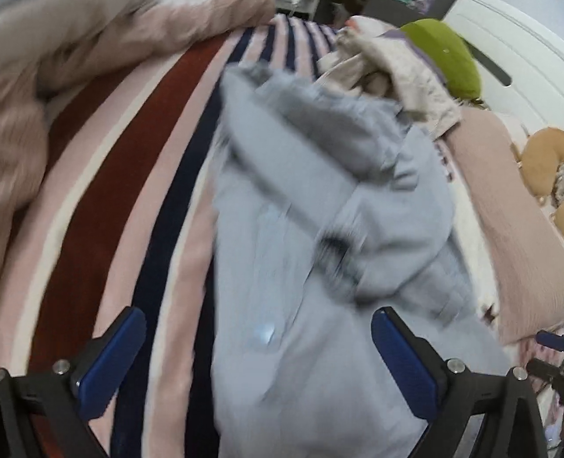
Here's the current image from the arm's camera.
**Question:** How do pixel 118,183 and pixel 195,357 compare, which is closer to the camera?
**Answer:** pixel 195,357

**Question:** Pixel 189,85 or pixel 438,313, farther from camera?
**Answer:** pixel 189,85

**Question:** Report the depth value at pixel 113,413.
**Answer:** 16.0cm

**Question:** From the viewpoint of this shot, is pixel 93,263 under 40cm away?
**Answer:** yes

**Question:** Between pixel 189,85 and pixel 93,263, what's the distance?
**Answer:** 37.3cm

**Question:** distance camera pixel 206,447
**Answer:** 17.0cm

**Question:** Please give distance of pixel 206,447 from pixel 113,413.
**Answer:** 8.9cm

